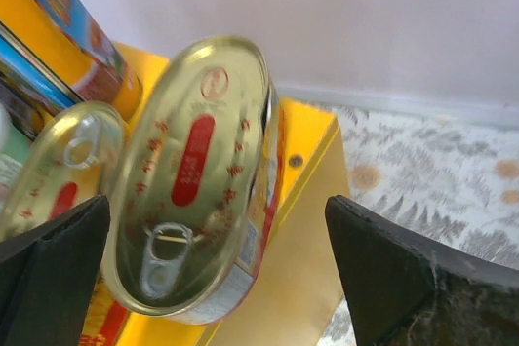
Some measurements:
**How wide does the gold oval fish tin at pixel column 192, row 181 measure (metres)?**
Just about 0.081 m.

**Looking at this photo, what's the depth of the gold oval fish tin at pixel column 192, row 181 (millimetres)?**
Its depth is about 180 mm.

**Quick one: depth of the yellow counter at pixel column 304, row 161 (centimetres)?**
Estimated at 20.8 cm.

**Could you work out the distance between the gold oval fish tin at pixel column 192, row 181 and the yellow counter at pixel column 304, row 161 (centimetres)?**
Looks like 6.6 cm.

